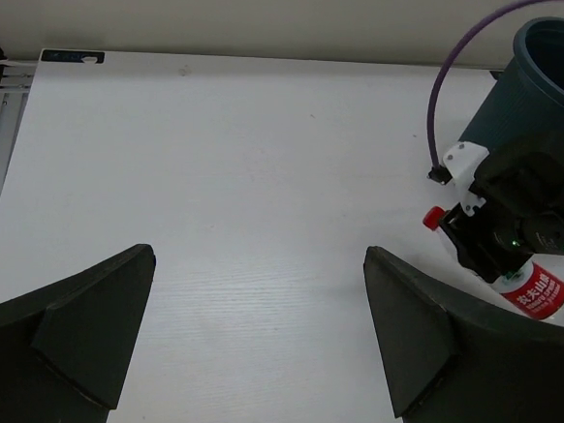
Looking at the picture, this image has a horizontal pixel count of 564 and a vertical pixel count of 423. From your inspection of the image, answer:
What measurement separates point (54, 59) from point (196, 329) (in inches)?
22.89

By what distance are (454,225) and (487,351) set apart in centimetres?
40.8

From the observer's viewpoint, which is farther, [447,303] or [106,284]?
[106,284]

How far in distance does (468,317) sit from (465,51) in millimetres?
1012

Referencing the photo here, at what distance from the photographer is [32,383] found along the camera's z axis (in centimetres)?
7.6

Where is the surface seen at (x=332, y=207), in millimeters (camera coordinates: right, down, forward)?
(82, -6, 624)

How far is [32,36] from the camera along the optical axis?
695 millimetres

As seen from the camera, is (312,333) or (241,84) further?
(241,84)

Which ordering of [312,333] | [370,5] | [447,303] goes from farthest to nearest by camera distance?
[370,5] > [312,333] > [447,303]

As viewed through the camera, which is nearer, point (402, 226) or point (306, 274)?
point (306, 274)

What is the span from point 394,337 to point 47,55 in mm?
827

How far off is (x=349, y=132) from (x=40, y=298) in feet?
2.237

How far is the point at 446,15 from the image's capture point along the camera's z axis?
0.817 metres

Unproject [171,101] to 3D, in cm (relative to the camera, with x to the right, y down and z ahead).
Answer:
(-20.4, -20.3, 69.0)

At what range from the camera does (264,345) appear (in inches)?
19.29

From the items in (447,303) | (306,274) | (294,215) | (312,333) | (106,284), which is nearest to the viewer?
(447,303)

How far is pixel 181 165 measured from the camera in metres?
0.620

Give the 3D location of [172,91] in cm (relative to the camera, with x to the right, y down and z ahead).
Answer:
(-20.4, -22.5, 70.3)

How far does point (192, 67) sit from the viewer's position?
2.446 ft

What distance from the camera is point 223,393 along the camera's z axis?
1.483 ft

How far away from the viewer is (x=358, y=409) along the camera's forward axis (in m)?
0.468

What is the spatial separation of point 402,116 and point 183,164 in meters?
0.447

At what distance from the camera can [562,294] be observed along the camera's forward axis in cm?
45.7
